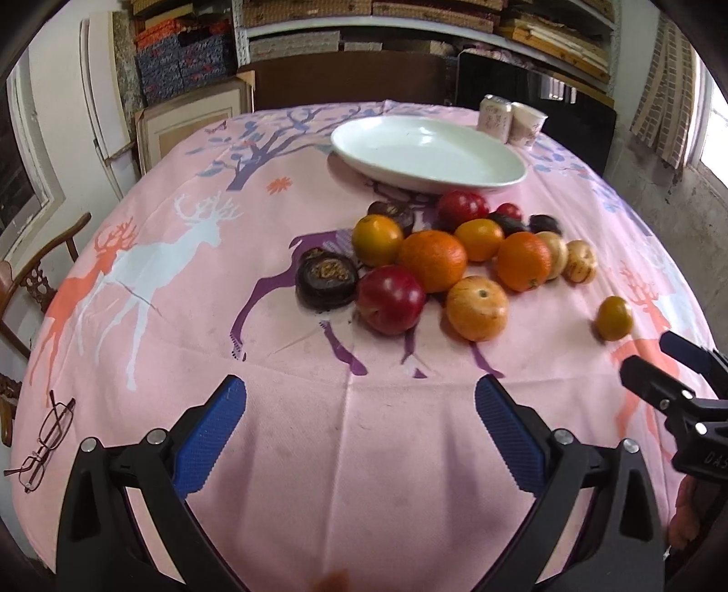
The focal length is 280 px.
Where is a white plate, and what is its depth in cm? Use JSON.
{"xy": [426, 155], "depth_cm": 34.3}
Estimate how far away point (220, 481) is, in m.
0.113
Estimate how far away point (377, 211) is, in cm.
22.7
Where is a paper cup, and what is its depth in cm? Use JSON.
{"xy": [529, 120], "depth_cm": 36.7}
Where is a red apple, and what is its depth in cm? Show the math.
Location: (390, 297)
Endpoints: (371, 271), (409, 328)
Size in the image = sqrt((409 - 371)^2 + (328 - 271)^2) = 69 px
True size: about 3.9 cm
Depth = focal length * true size / size in the image = 280 * 3.9 / 69 = 15.8 cm
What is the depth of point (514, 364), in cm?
15.8
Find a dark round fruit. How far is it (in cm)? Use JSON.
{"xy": [400, 212], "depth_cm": 22.6}
